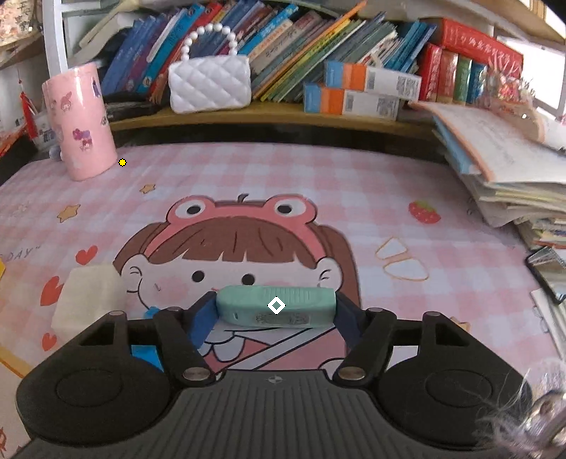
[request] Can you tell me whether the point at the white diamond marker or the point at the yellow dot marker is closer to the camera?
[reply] the point at the white diamond marker
